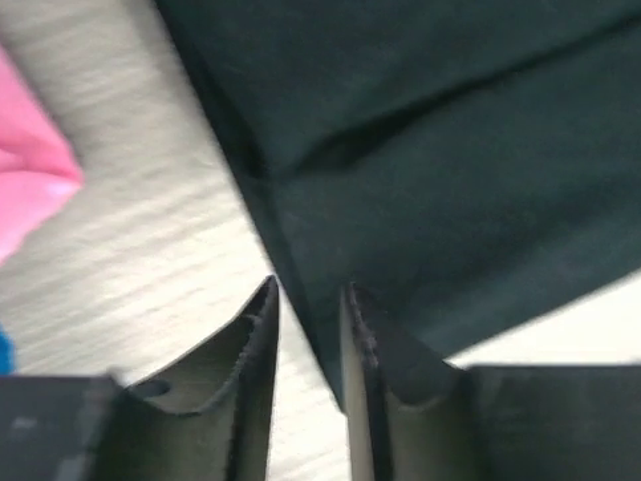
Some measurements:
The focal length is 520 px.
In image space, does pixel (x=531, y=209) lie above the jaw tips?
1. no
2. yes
2. yes
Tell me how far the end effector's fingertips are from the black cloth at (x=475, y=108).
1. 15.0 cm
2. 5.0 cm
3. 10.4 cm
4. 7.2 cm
3. 10.4 cm
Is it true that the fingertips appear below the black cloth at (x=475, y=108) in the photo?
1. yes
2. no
1. yes
